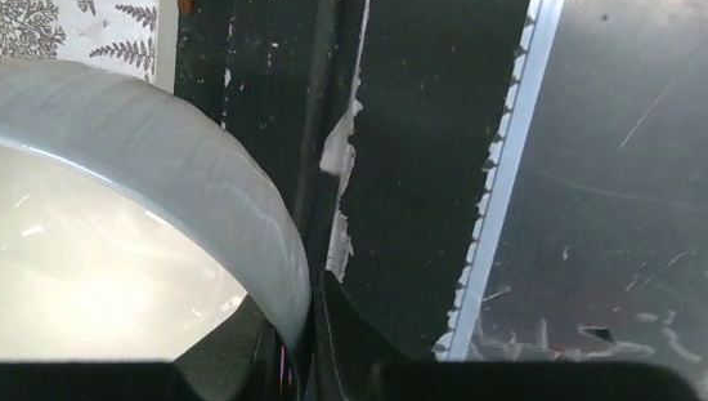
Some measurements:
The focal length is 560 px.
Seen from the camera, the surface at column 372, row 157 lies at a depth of 9.1 inches.
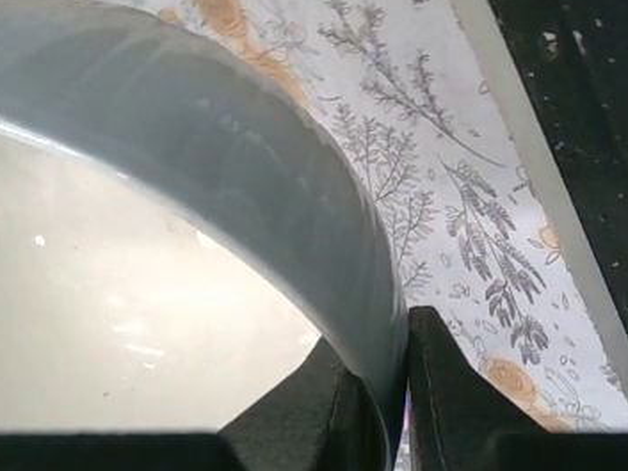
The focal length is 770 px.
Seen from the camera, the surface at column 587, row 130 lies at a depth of 9.6 inches.
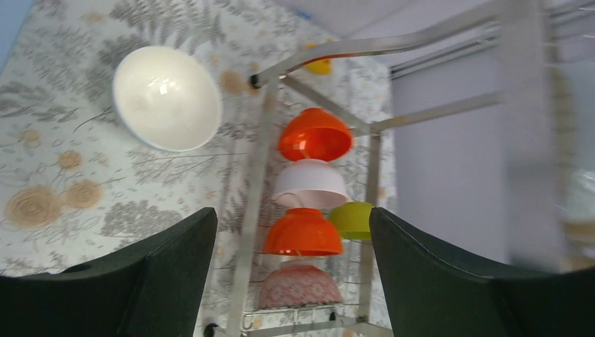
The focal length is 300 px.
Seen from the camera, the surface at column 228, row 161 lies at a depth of 17.7 inches.
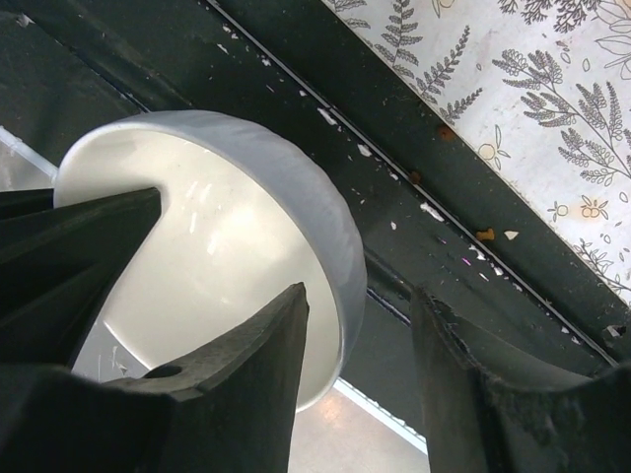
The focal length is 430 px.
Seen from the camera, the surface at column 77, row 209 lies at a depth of 6.2 inches.
